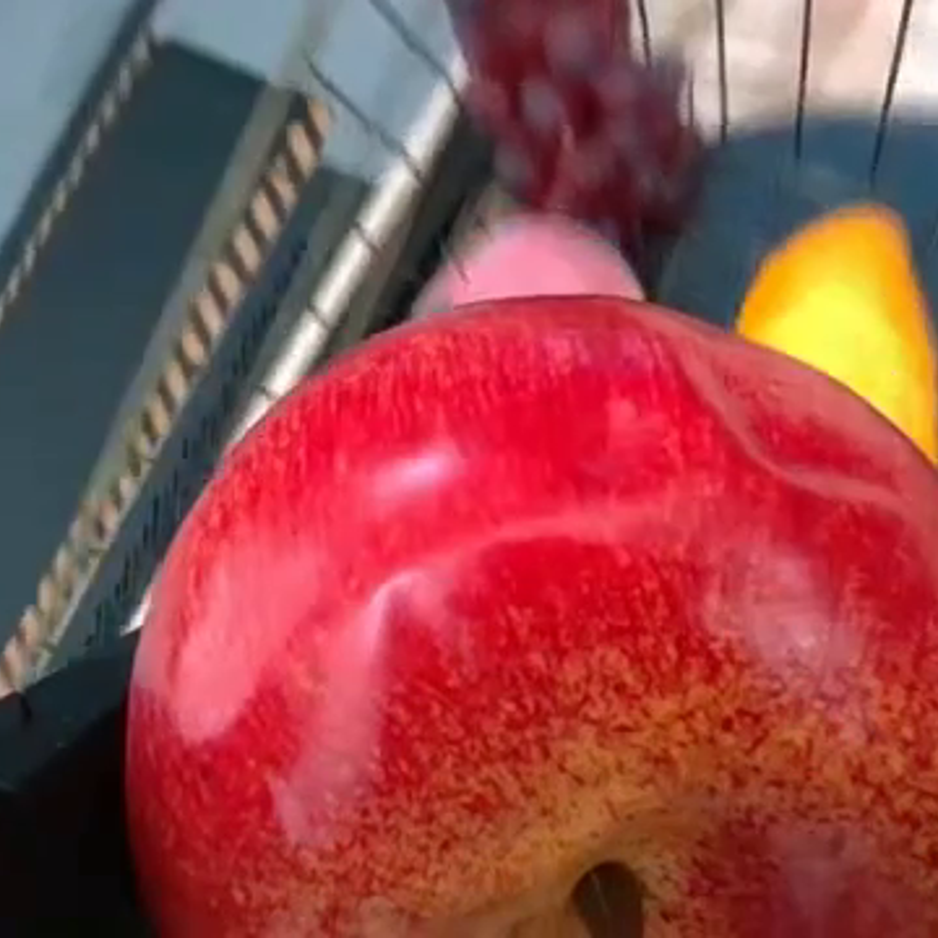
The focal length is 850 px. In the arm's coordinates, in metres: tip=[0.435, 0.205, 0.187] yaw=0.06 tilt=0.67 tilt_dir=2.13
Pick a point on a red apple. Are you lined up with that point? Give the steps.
Red apple: at (584, 626)
Where the gripper would land, going straight down: (538, 624)
Error right in the image ≈ 0.018 m
Error up in the image ≈ -0.003 m
Image right, in the arm's axes = (cos(yaw), sin(yaw)) = (cos(0.06), sin(0.06)) = (0.998, 0.060)
Image up, in the arm's axes = (-sin(yaw), cos(yaw)) = (-0.060, 0.998)
Move = error right · image right + error up · image up = 0.018 · (0.998, 0.060) + (-0.003) · (-0.060, 0.998) = (0.018, -0.002) m
Goal = tip + move = (0.435, 0.205) + (0.018, -0.002) = (0.453, 0.203) m
Distance to move = √(0.018² + (-0.002)²) = 0.018 m
Lined up (within 0.02 m)? 0.018 < 0.02, so yes
